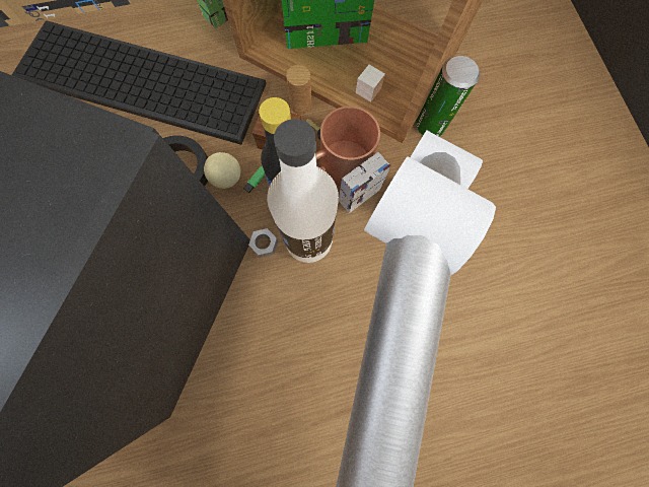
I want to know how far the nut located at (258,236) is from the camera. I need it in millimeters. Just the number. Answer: 508
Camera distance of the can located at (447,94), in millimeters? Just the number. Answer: 462
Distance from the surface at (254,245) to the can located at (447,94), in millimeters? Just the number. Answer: 361
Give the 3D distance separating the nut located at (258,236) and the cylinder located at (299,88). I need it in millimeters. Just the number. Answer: 245
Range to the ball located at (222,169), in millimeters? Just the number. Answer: 493
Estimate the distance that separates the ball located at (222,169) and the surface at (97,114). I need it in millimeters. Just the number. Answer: 266
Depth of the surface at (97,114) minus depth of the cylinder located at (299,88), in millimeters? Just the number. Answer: -286
